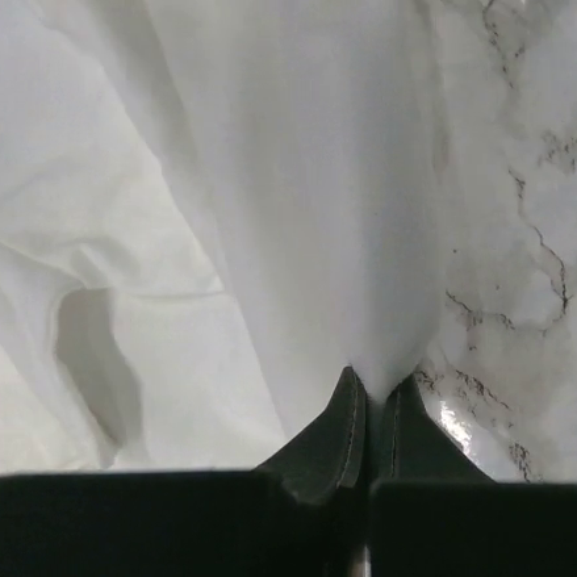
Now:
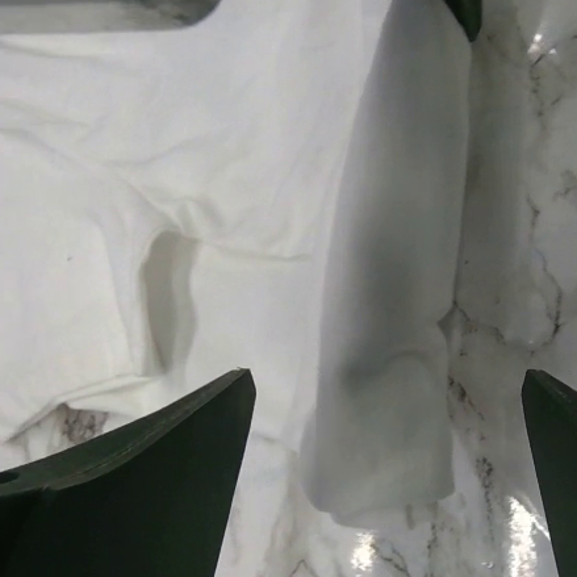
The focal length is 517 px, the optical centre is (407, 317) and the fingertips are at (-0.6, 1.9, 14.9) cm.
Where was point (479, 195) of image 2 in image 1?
[453, 174]
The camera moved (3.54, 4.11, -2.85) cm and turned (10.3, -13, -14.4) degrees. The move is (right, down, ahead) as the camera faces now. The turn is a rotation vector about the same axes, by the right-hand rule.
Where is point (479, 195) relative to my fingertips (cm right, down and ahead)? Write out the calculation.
Match in image 1: (453, 174)
Lens distortion: small
Corrected for the turn = (453, 174) rotated by (-10.3, 13, 14.4) degrees = (595, 296)
Parallax in x = 595 − 479 = 116 px
Pixels from centre = 595 − 407 = 188 px
Depth = (focal length × move right − pixels from centre × move ahead) / parallax = (517 × 3.54 − 188 × (-2.85)) / 116 = (1830.18 − (-535.8)) / 116 = 2365.98 / 116 = 20.4 cm
Right of the camera = (x − centre x) × depth / focal length = (479 − 407) × 20.4 / 517 = 2.8 cm
Down from the camera = (y − centre y) × depth / focal length = (195 − 317) × 20.4 / 517 = -4.8 cm
From the fingertips = (right, down, depth) − fingertips = (2.8, -4.8, 20.4) − (-0.6, 1.9, 14.9) = (3.4, -6.7, 5.5) cm
Between the fingers? no
